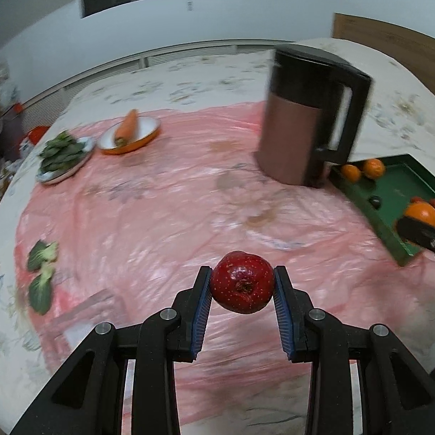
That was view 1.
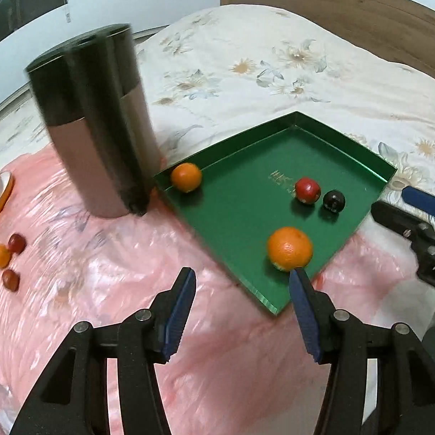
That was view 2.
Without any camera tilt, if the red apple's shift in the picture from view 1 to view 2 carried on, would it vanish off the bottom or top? Top
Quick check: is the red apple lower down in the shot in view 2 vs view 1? No
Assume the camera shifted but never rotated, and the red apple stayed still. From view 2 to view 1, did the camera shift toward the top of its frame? Yes
